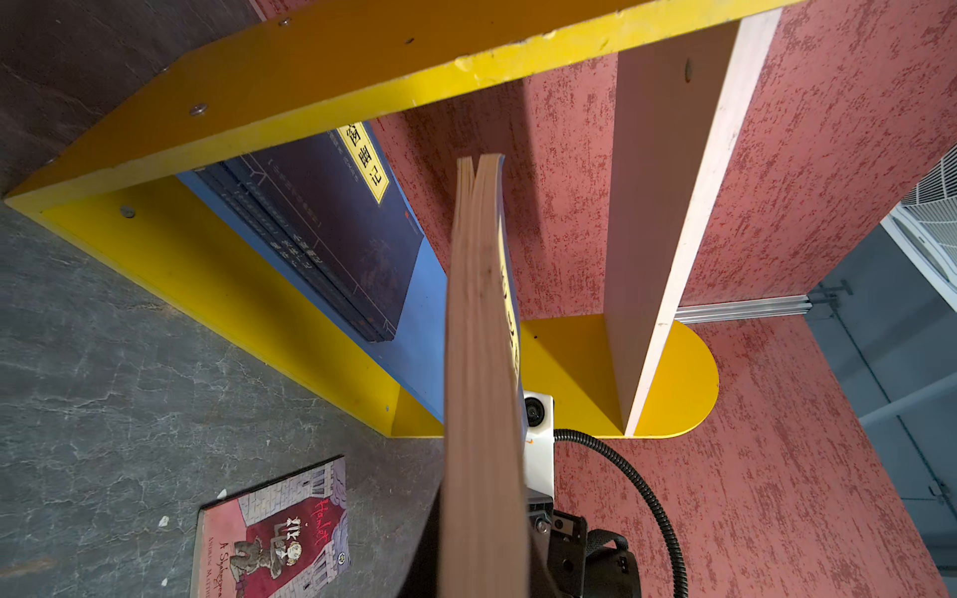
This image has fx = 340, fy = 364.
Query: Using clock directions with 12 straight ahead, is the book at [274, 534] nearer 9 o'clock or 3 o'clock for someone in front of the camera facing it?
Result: 3 o'clock
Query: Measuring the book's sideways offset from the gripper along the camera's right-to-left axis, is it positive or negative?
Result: positive
